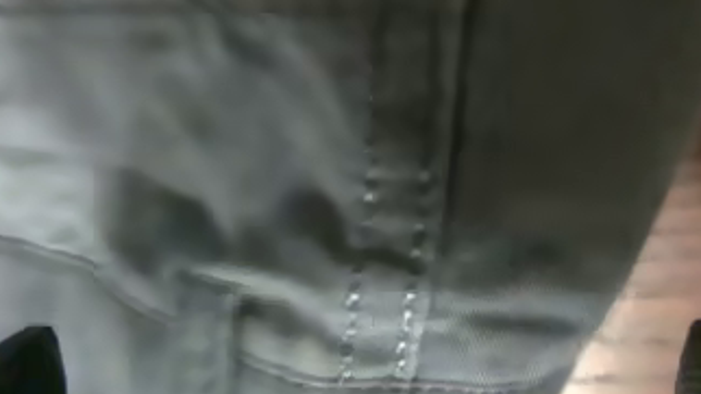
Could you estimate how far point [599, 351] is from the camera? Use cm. 12.8 centimeters from the camera.
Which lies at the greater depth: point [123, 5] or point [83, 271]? Point [83, 271] is the farther one.
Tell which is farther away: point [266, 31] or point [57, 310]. The farther one is point [57, 310].
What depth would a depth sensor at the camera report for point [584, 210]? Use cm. Point [584, 210] sits about 11.2 centimeters away.
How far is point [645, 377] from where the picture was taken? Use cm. I'd estimate 12.9 centimeters.
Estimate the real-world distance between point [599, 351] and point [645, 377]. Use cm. roughly 1.0 centimeters
